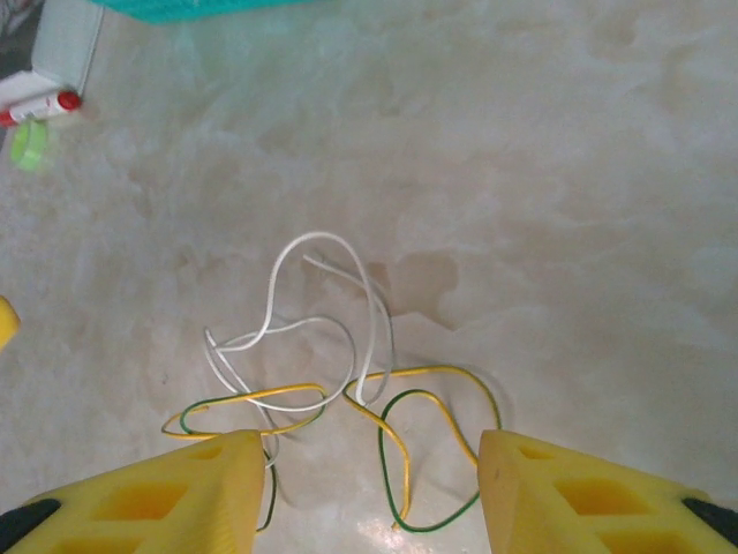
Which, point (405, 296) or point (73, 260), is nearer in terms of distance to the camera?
point (405, 296)

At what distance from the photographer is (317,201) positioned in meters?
0.208

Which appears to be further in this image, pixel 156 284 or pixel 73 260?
pixel 73 260

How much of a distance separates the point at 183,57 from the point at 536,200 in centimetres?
26.0

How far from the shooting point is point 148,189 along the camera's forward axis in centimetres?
29.2

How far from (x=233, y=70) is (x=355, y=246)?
0.490 feet

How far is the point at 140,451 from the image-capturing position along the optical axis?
24.6cm

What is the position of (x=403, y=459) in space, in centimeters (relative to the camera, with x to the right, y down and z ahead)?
(1.2, 6.4, 16.2)

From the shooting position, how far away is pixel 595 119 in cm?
14.7

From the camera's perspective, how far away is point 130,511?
69mm

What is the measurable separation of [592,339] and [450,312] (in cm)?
4.7

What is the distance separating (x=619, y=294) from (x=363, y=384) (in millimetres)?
95

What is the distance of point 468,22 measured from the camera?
7.10 inches

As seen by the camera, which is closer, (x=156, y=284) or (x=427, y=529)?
(x=427, y=529)

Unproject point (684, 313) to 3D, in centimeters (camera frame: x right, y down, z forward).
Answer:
(8.7, 0.9, 12.4)

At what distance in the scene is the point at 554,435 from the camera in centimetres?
13.7

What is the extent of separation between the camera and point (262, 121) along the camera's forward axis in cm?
24.0
